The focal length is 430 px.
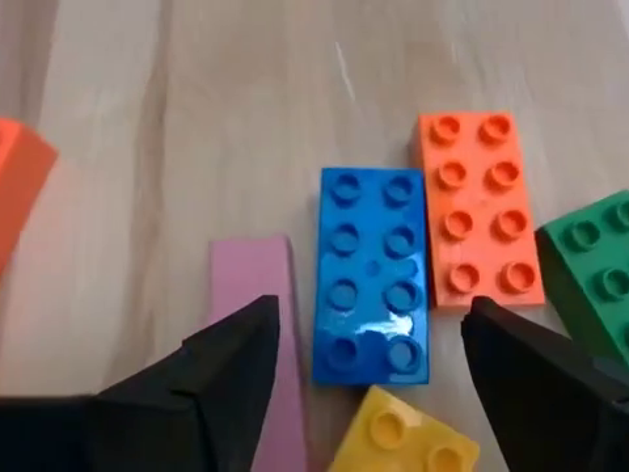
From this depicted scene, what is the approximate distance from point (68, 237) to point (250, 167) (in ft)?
0.218

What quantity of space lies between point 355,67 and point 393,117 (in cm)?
2.7

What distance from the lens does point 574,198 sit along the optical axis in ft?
0.483

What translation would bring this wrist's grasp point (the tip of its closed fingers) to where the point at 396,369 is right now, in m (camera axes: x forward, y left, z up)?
(0.002, -0.006, -0.016)

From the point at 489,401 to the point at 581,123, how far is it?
121 mm

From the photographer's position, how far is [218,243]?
131 mm

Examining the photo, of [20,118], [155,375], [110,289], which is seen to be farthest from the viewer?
[20,118]

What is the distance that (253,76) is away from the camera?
167 mm

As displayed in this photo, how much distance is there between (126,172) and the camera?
156mm

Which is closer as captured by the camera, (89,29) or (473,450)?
(473,450)

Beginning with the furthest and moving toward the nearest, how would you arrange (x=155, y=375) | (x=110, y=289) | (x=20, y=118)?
(x=20, y=118)
(x=110, y=289)
(x=155, y=375)

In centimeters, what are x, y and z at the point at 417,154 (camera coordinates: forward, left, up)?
(14.1, -3.5, 2.7)

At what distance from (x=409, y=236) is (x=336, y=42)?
94 mm

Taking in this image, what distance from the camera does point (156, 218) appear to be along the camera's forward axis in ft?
0.491

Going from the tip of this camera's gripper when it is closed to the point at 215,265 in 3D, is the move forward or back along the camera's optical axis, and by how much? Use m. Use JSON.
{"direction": "forward", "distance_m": 0.021}

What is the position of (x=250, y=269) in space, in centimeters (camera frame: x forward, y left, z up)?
(12.8, 1.9, -1.0)

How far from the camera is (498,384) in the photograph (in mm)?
86

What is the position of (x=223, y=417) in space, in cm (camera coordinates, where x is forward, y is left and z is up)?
(6.6, 1.4, -2.8)

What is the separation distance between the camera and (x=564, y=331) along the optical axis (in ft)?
0.437

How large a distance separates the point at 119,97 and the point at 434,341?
0.146 metres

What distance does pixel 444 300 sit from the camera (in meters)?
0.118

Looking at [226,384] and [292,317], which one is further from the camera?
[292,317]

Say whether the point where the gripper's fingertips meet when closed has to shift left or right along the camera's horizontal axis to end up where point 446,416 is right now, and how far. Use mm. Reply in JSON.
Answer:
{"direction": "right", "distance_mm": 24}

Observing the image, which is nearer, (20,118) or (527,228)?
(527,228)

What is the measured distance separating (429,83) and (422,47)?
1.7 centimetres

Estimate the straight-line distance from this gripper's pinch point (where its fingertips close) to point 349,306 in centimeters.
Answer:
1.0

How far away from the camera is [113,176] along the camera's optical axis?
155mm
